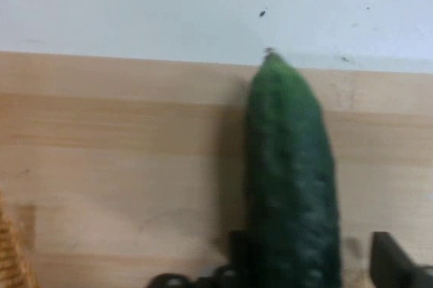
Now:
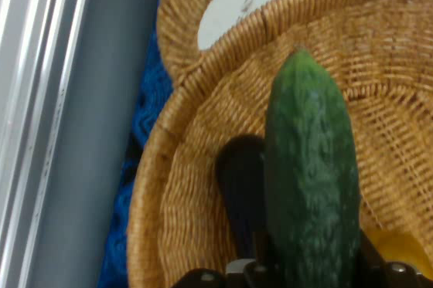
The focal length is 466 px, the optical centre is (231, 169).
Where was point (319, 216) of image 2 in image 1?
moved
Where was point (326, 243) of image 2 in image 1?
moved
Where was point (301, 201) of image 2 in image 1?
moved
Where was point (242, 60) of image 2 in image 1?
out of view
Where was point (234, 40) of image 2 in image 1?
out of view
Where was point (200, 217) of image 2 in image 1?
out of view
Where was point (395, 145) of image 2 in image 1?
out of view
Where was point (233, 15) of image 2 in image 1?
out of view
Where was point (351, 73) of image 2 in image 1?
out of view
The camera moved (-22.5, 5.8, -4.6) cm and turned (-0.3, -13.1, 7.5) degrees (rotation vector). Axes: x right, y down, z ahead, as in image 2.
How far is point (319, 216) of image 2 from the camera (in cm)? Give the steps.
Same point in image 1: it moved, so can't triangulate
Depth by eye: about 14.2 cm
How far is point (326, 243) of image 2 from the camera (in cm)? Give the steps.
Same point in image 1: it moved, so can't triangulate
Depth by eye: about 14.3 cm
